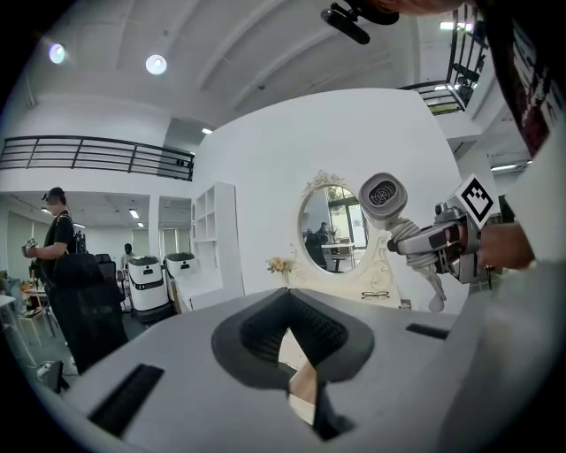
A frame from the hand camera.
**Question:** Find the distance between pixel (352, 159) and the camera. Give it in metres.
**Answer:** 0.72m

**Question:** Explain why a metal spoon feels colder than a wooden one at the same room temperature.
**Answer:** Metal conducts heat away from your hand faster than wood does.

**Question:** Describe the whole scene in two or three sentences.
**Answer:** A wide, round-edged view shows a bright white room with a cream vanity and an ornate oval mirror in front of a curved wall. On the right, a gripper with a black-and-white square marker holds a pale hair dryer. On the left, a person in dark clothes and a cap stands near some white and black machines, below a railed upper level.

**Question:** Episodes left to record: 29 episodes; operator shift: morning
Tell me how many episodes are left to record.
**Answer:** 29 episodes

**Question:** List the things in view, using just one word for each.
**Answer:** Mirror, flowers, glasses, shelves, railing, person, gripper, marker, lights

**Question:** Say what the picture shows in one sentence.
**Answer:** It shows a fisheye view of a gripper holding a hair dryer near a vanity with an oval mirror in a large white room.

